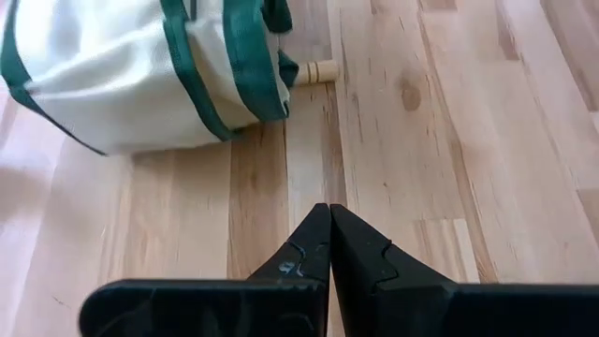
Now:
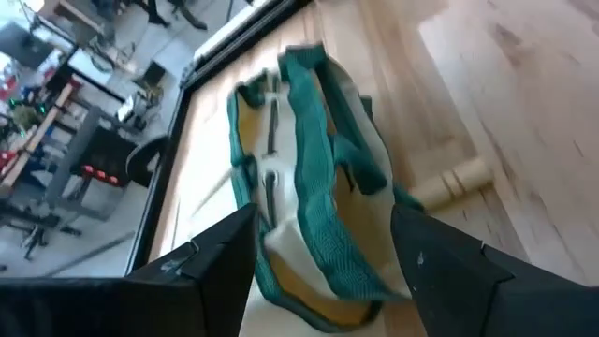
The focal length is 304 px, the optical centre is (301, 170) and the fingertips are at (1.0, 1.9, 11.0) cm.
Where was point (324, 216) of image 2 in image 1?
[249, 24]
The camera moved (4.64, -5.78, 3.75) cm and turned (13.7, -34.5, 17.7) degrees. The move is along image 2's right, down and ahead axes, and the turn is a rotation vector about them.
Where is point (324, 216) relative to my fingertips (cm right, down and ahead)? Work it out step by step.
In image 1: (249, 24)
Lens distortion: small
With the camera's turn undone = (249, 24) rotated by (-13.7, 34.5, -17.7) degrees = (404, 95)
Shift in y = 95 - 216 = -121 px
Pixels from centre = 95 - 170 = -75 px
Depth = (focal length * move down - pixels from centre * move ahead) / shift = (304 * (-5.78) - (-75) * 3.75) / (-121) = (-1757.12 - (-281.25)) / (-121) = -1475.87 / (-121) = 12.2 cm
Right of the camera = (x - centre x) * depth / focal length = (324 - 301) * 12.2 / 304 = 0.9 cm
Down from the camera = (y - centre y) * depth / focal length = (216 - 170) * 12.2 / 304 = 1.8 cm
Offset = (right, down, depth) - fingertips = (0.9, 1.8, 12.2) - (1.0, 1.9, 11.0) = (-0.1, -0.1, 1.2) cm
Between the fingers? maybe
